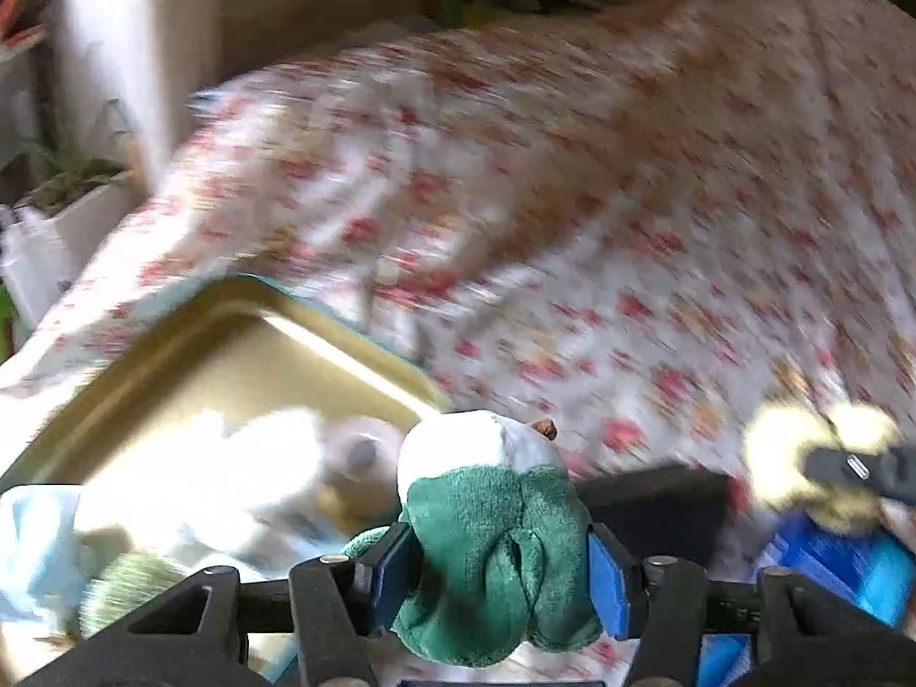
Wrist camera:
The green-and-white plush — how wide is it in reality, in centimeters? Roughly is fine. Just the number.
4
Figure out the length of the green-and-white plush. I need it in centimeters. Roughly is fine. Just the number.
7
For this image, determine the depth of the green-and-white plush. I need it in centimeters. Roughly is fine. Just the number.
13
